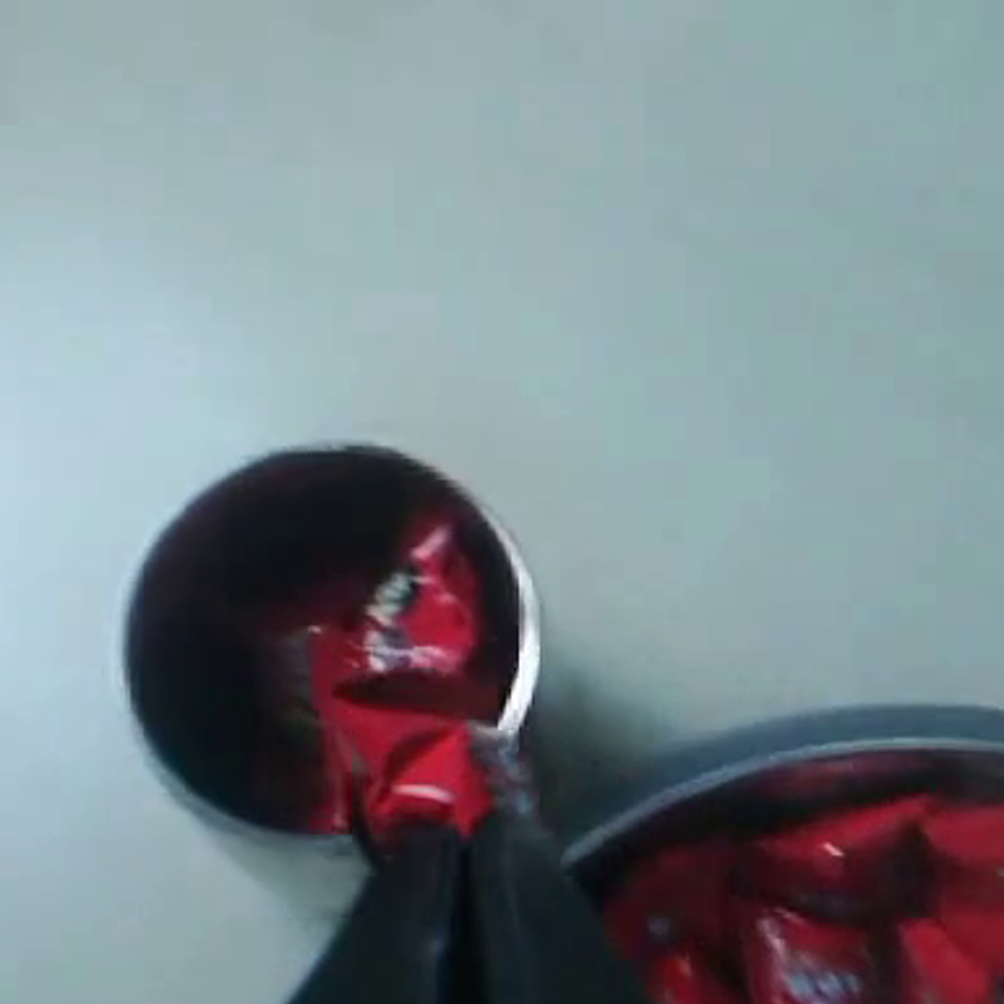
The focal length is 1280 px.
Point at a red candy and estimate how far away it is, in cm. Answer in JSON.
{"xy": [804, 966], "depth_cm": 23.4}
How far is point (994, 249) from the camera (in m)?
0.30
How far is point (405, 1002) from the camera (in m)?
0.08
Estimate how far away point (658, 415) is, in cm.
29.5
